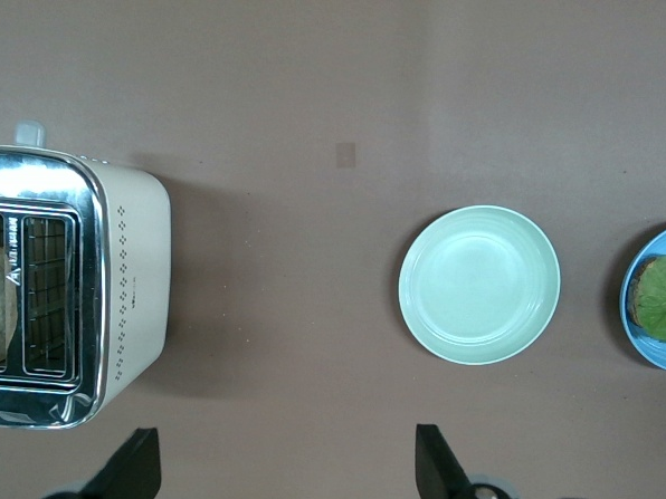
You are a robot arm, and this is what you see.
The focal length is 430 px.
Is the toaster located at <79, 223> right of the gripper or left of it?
left
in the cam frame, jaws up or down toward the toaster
up
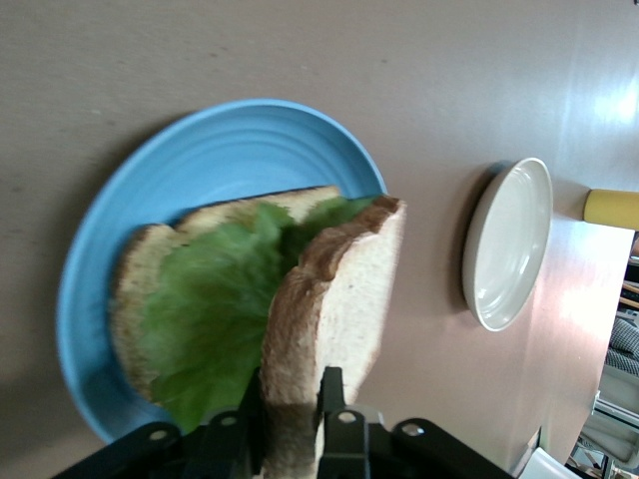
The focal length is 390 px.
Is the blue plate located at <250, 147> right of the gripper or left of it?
left
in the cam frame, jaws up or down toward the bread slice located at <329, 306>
up
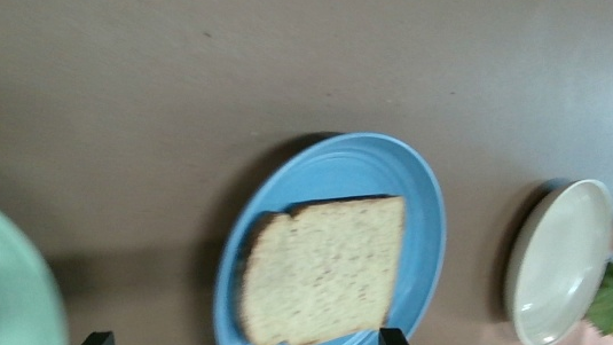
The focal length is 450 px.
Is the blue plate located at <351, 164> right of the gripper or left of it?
right
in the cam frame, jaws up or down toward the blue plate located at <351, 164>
up
